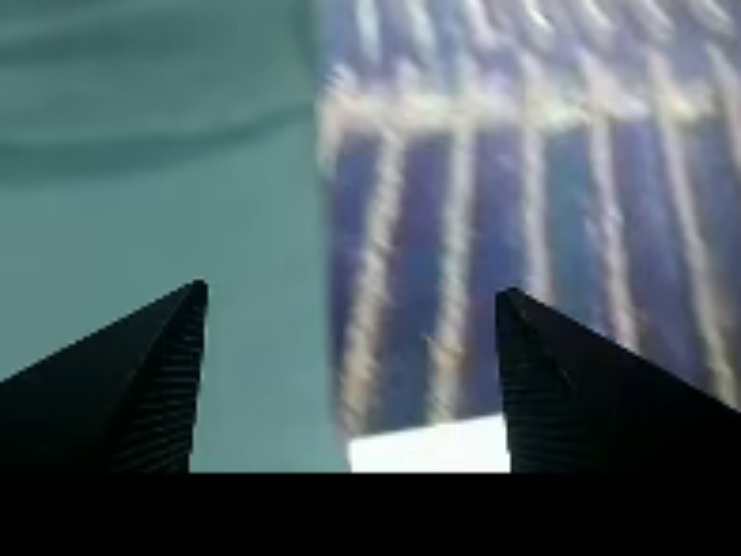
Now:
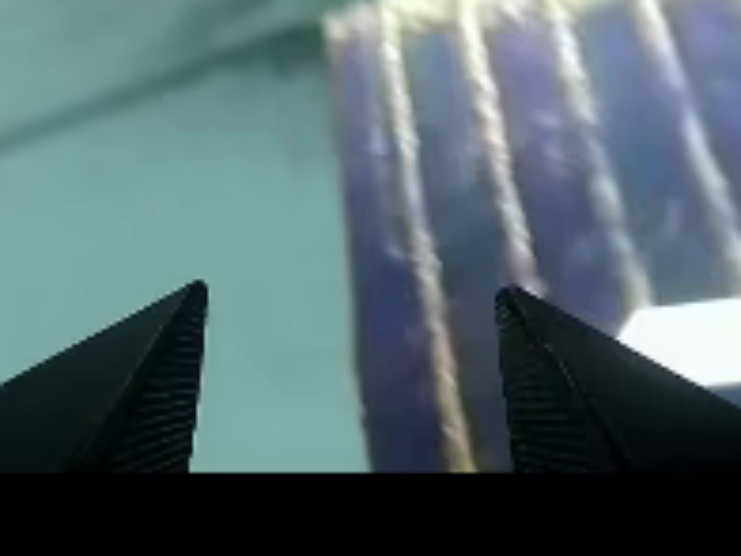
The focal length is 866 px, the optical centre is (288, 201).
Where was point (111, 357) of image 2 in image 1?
on the gripper
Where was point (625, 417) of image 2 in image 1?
on the gripper
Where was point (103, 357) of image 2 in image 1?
on the gripper
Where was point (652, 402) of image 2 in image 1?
on the gripper
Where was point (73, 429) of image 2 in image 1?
on the gripper
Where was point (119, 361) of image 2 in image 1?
on the gripper
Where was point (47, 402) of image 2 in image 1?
on the gripper
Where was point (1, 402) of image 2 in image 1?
on the gripper
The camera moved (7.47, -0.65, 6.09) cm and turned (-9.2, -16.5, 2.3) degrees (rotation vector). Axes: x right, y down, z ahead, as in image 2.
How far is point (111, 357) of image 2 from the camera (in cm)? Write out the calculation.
In image 1: it moves with the camera, so can't triangulate
Depth by eye: about 13.8 cm
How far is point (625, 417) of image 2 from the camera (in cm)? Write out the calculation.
In image 1: it moves with the camera, so can't triangulate
Depth by eye: about 12.5 cm
